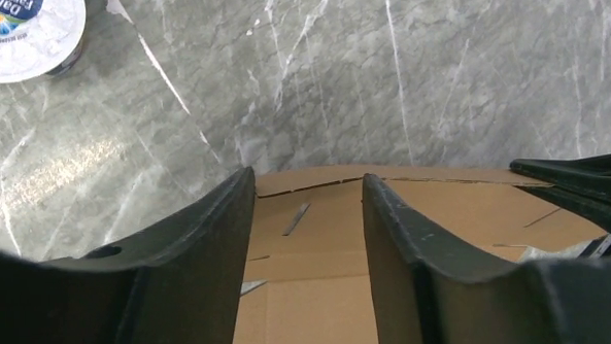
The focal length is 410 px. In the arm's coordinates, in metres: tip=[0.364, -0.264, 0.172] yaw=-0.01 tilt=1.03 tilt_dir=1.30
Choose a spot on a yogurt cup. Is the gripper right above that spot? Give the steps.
Yogurt cup: at (41, 6)
Where the gripper would land: (232, 175)
Gap right in the picture ~ -0.109 m
Gap up in the picture ~ 0.082 m
Picture right, in the arm's axes = (cos(yaw), sin(yaw)) = (cos(-0.01), sin(-0.01)) = (1.000, -0.010)
Picture up, in the arm's axes = (-sin(yaw), cos(yaw)) = (0.010, 1.000)
Move = gap right * picture right + gap up * picture up = -0.109 * (1.000, -0.010) + 0.082 * (0.010, 1.000) = (-0.108, 0.083) m
Goal = tip + move = (0.364, -0.264) + (-0.108, 0.083) = (0.256, -0.181) m
Distance to move = sqrt((-0.108)**2 + 0.083**2) = 0.136 m
Lined up (within 0.02 m)? 0.136 >= 0.02, so no
